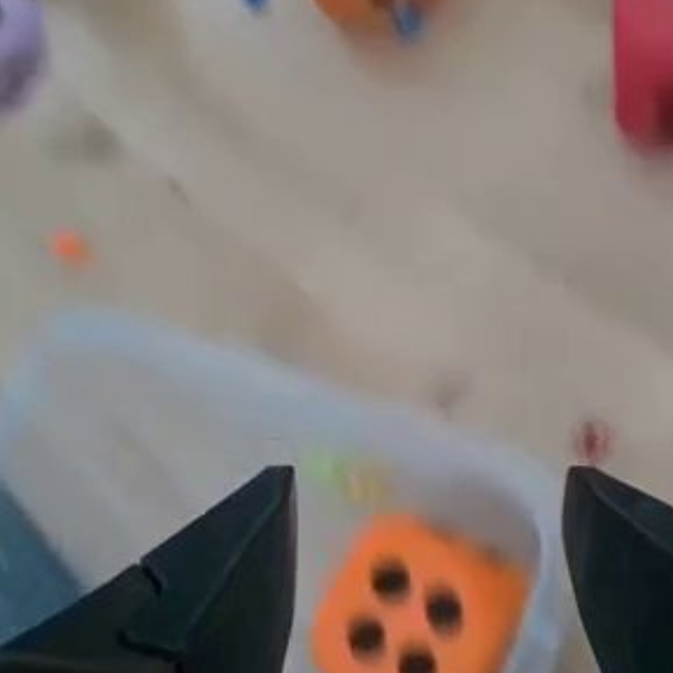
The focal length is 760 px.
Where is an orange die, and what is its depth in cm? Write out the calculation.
Location: (422, 608)
Endpoints: (331, 588), (500, 666)
Apparent size = sqrt((500 - 331)^2 + (666 - 588)^2) = 186 px
Physical size ≈ 7.7 cm
Distance = focal length * physical size / apparent size = 760 * 7.7 / 186 = 31.5 cm
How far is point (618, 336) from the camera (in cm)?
39.9
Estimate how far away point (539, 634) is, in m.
0.38
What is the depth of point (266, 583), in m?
0.08
